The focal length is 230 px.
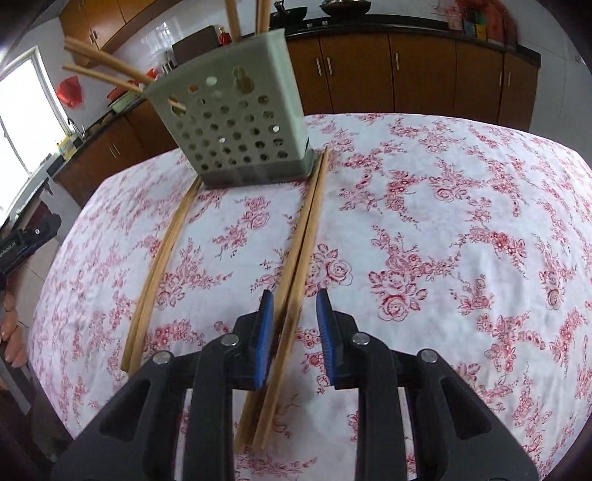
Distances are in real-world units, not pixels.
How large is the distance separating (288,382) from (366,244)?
0.342 ft

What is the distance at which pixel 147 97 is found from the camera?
0.146 meters

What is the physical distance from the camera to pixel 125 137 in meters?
1.254

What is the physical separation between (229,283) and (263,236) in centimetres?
4.6

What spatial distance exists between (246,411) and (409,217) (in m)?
0.176

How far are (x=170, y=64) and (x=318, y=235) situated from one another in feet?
7.039

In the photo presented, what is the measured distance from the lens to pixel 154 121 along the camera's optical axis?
126.5 cm

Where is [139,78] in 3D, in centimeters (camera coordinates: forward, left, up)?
(12.6, 13.9, 14.5)

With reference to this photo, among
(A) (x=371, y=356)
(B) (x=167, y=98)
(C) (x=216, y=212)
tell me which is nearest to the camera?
(A) (x=371, y=356)

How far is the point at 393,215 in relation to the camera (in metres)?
0.166

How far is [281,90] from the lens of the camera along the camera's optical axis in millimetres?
143

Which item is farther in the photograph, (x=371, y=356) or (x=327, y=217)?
(x=327, y=217)

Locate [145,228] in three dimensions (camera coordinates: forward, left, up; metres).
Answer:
(0.238, 0.185, 0.016)

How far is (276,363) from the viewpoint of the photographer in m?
0.119

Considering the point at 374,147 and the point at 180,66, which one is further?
the point at 374,147

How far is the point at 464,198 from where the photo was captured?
15.8 cm

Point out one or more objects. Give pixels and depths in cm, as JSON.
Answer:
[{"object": "pale green perforated utensil holder", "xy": [241, 130], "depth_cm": 17.7}]

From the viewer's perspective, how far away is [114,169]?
1.200m
